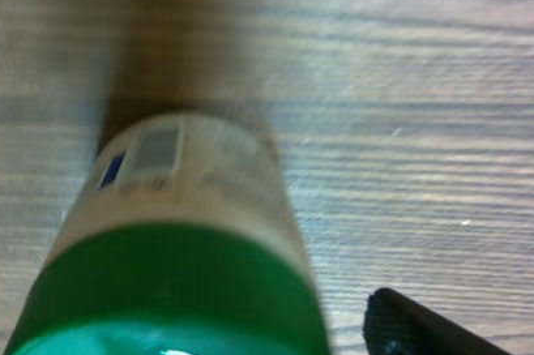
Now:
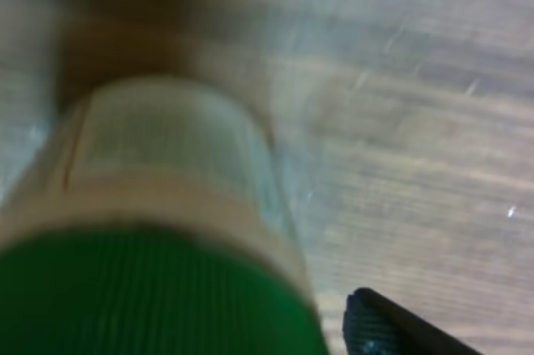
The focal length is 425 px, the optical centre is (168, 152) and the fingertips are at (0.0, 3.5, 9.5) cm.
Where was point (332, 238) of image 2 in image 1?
[319, 267]
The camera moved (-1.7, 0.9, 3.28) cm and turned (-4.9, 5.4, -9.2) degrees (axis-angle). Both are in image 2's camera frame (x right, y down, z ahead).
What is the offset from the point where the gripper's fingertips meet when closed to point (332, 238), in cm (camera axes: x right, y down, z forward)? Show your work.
In image 1: (319, 267)
Lens distortion: small
Corrected for the turn = (319, 267) rotated by (4.9, -5.4, 9.2) degrees = (256, 245)
Parallax in x = 256 - 332 = -76 px
Pixels from centre = 256 - 168 = 88 px
Depth = (focal length × move right - pixels from centre × move ahead) / parallax = (425 × (-1.7) - 88 × 3.28) / (-76) = (-722.5 - 288.64) / (-76) = -1011.14 / (-76) = 13.3 cm
Right of the camera = (x - centre x) × depth / focal length = (332 - 168) × 13.3 / 425 = 5.1 cm
Down from the camera = (y - centre y) × depth / focal length = (238 - 152) × 13.3 / 425 = 2.7 cm
From the fingertips = (right, down, depth) - fingertips = (5.1, 2.7, 13.3) - (0.0, 3.5, 9.5) = (5.1, -0.8, 3.8) cm
Would the fingertips close on that exact spot? no
